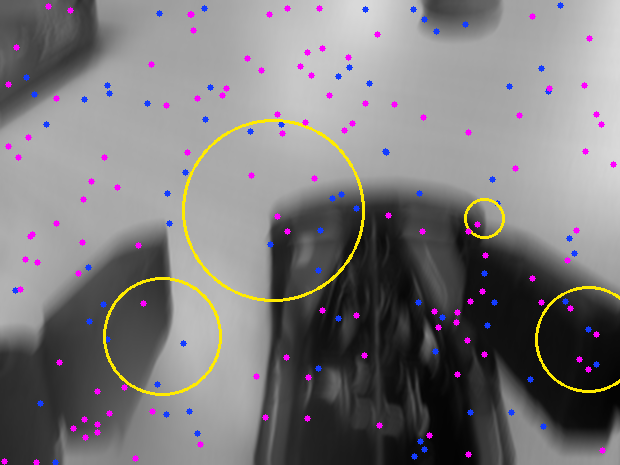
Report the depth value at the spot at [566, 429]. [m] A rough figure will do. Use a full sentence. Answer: From where the picture was taken, the spot at [566, 429] is about 0.07 meters away.
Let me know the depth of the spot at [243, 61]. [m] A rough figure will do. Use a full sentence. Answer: In camera coordinates, the spot at [243, 61] has a depth of 0.27 meters.
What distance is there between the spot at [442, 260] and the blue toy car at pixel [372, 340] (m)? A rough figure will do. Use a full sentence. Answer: The actual distance between the spot at [442, 260] and the blue toy car at pixel [372, 340] is close to 0.03 meters.
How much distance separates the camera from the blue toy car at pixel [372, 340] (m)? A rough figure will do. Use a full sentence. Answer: Measured from the camera, the blue toy car at pixel [372, 340] is 0.12 meters away.
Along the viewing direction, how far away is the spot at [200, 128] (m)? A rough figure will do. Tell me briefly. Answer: The depth at the spot at [200, 128] is 0.23 meters.
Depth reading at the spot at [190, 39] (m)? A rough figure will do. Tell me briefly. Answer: The spot at [190, 39] sits 0.30 meters from the camera.
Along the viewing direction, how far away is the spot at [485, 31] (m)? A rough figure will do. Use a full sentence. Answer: In camera coordinates, the spot at [485, 31] has a depth of 0.26 meters.
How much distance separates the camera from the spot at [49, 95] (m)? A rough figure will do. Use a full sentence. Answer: The range from the camera to the spot at [49, 95] is 0.28 meters.
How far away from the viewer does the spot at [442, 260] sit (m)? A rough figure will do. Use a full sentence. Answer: The camera sees the spot at [442, 260] at a depth of 0.12 meters.
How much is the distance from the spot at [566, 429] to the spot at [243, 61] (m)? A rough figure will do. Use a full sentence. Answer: A straight line from the spot at [566, 429] to the spot at [243, 61] would be 0.26 meters long.
